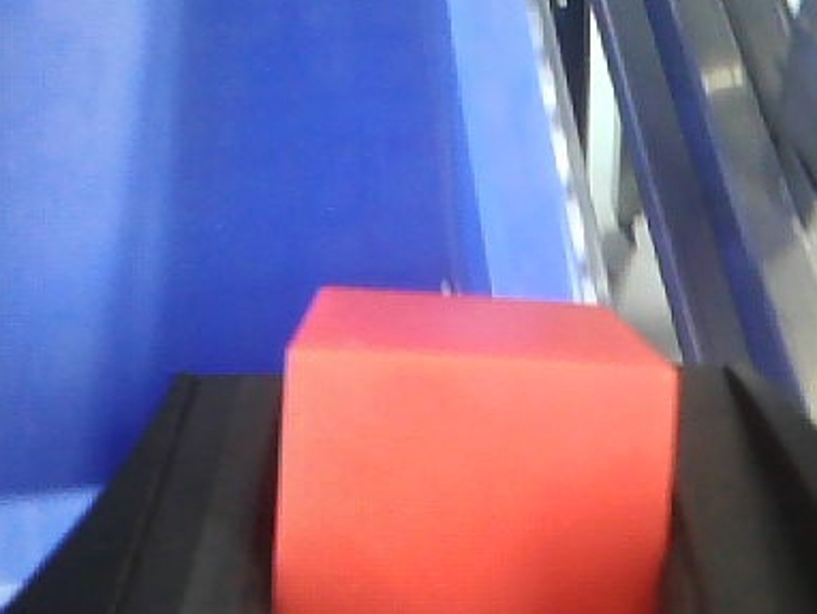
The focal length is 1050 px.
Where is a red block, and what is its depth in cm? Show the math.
Position in the image: (480, 448)
Edges: (280, 494), (667, 517)
Size in pixels = √((667 − 280)² + (517 − 494)²) = 388 px
True size ≈ 3.3 cm
Depth = focal length × true size / size in pixels = 1050 × 3.3 / 388 = 8.9 cm
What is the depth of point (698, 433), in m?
0.102
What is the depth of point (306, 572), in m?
0.089
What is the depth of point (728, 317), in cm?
40.0
